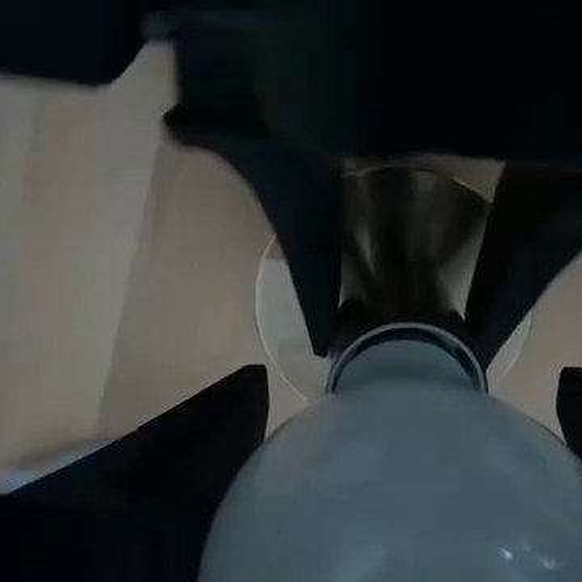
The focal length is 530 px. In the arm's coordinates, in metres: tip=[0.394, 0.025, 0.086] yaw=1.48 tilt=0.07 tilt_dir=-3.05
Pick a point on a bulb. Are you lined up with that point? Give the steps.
Bulb: at (414, 484)
Going straight down, the gripper lands at: (409, 382)
Error right in the image ≈ -0.003 m
Error up in the image ≈ 0.011 m (as if seen from straight overhead; perspective puts the point's pixel below the landing spot)
Image right, in the arm's axes = (cos(yaw), sin(yaw)) = (cos(1.48), sin(1.48)) = (0.091, 0.996)
Image up, in the arm's axes = (-sin(yaw), cos(yaw)) = (-0.996, 0.091)
Move = error right × image right + error up × image up = -0.003 × (0.091, 0.996) + 0.011 × (-0.996, 0.091) = (-0.011, -0.002) m
Target = tip + move = (0.394, 0.025) + (-0.011, -0.002) = (0.383, 0.023) m
Length of the move = √((-0.011)² + (-0.002)²) = 0.011 m
Lined up (within 0.02 m)? 0.011 < 0.02, so yes
